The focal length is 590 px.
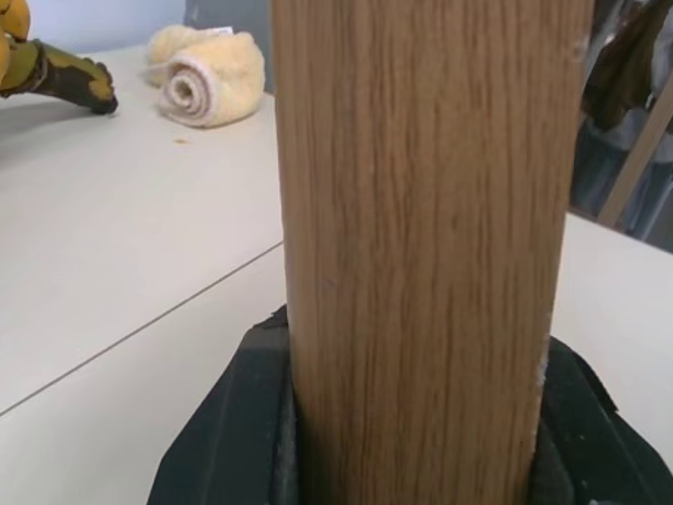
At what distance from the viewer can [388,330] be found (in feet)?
0.211

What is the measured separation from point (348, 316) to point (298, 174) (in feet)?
0.057

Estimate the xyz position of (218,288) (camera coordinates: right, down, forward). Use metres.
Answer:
(-0.071, 0.022, 0.351)

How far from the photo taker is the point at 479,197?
62mm

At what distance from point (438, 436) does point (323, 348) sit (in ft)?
0.054

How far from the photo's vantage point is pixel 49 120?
0.515m

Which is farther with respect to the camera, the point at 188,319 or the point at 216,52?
the point at 216,52

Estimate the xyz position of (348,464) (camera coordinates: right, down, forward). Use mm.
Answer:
(1, 26, 69)

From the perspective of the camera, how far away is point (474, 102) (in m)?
0.061

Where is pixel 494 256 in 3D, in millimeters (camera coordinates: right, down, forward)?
(17, 1, 63)

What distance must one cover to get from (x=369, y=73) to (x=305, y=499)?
54 mm

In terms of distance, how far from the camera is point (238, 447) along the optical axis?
6.3 cm

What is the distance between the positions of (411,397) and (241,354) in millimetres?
25

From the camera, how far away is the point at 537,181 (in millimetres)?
63

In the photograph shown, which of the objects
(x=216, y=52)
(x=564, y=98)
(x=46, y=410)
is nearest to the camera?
(x=564, y=98)

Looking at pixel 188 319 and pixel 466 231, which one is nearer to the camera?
pixel 466 231

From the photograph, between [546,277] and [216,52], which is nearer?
[546,277]

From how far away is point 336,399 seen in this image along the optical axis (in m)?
0.068

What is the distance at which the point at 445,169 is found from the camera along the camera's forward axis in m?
0.062

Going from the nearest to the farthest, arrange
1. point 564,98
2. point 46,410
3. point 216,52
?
point 564,98 → point 46,410 → point 216,52

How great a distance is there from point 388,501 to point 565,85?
2.03 inches

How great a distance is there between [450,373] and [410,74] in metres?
0.032

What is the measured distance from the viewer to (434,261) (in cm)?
6.3
